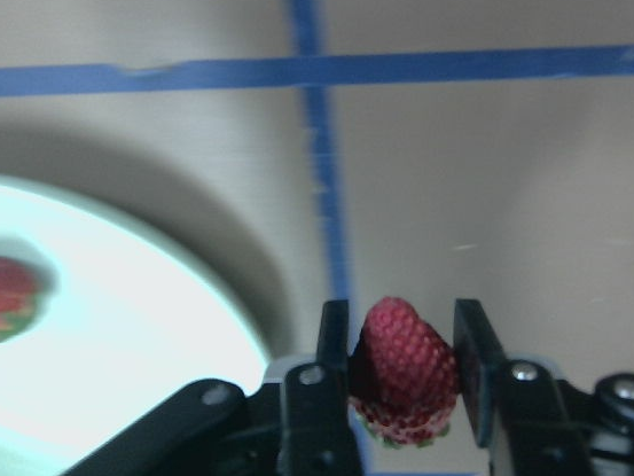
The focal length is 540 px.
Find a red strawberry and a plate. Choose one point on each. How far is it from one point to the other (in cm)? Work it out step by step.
Red strawberry: pixel (402, 369), depth ≈ 13.0 cm
Plate: pixel (138, 322), depth ≈ 22.9 cm
Difference across the image ≈ 10.7 cm
Depth difference = 22.9 - 13.0 = 9.9 cm
Total distance = √(difference across the image² + depth difference²) = √(10.7² + 9.9²) = 14.6 cm
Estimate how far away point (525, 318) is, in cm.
22.9
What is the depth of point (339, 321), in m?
0.138
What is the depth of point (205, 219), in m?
0.205
